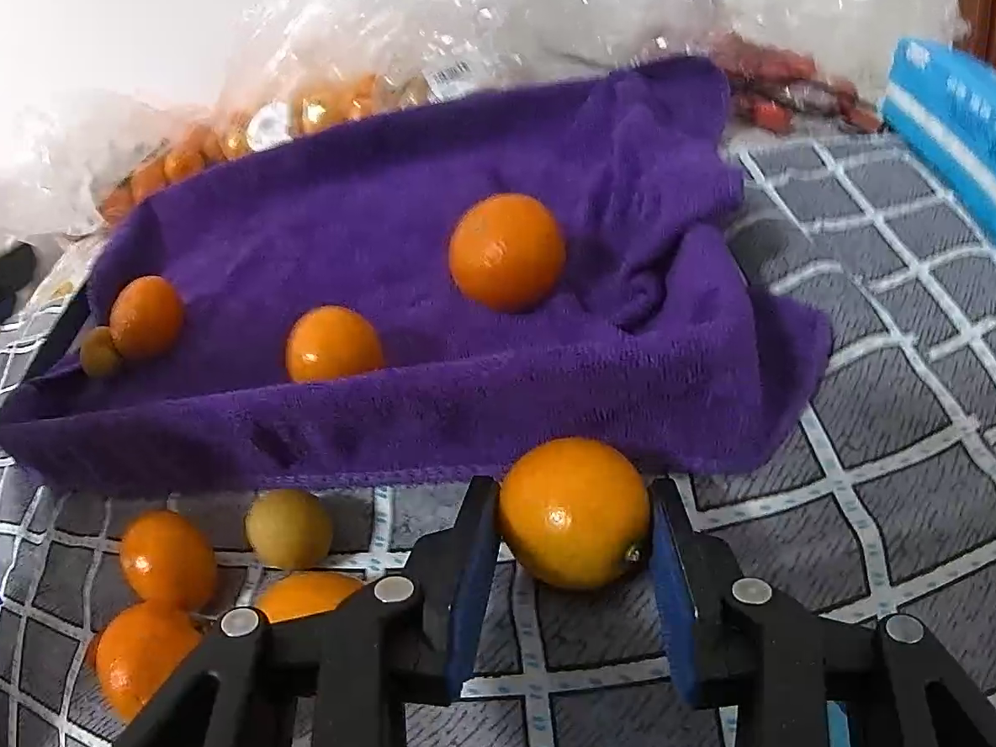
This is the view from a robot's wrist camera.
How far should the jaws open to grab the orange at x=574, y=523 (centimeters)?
Maybe 3.2 centimeters.

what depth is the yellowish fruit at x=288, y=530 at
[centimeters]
That's 11.7 centimeters.

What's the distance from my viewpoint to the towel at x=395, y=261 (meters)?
Around 0.209 meters.

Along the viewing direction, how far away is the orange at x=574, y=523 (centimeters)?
It's 9.9 centimeters away.

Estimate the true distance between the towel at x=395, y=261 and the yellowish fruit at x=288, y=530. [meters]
Around 0.126 meters, point to point.

